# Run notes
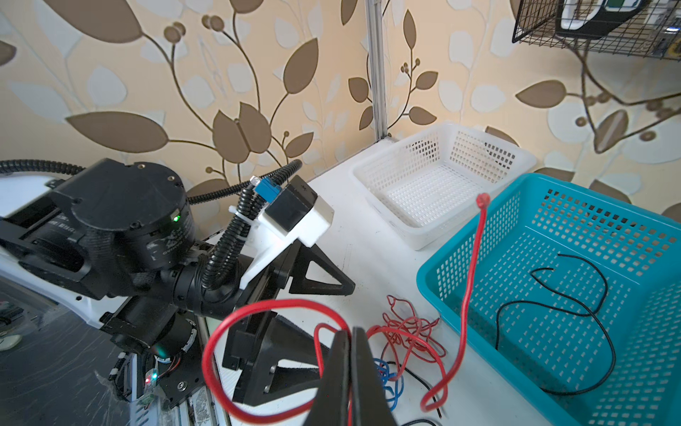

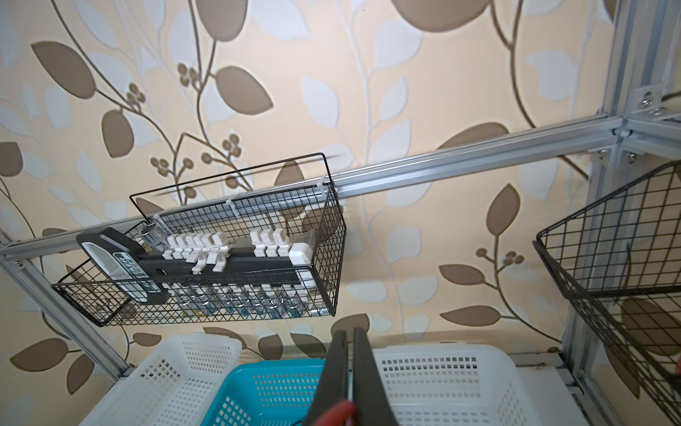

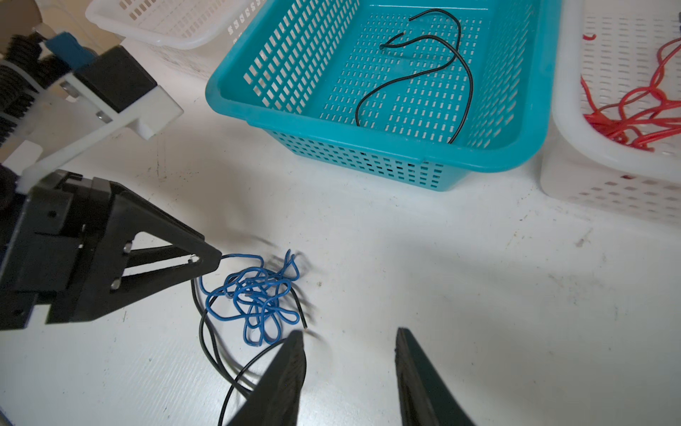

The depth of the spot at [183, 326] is 24.0 centimeters.
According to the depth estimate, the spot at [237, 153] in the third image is 32.2 centimeters from the camera.
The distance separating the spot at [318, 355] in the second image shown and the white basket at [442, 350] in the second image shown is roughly 30.4 centimeters.
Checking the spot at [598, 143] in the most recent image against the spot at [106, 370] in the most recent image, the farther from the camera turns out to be the spot at [106, 370] in the most recent image.
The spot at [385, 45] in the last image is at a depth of 34.3 centimeters.
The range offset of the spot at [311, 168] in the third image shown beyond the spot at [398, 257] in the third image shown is 6.0 centimeters.
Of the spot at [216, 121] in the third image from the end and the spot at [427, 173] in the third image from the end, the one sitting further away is the spot at [427, 173] in the third image from the end.
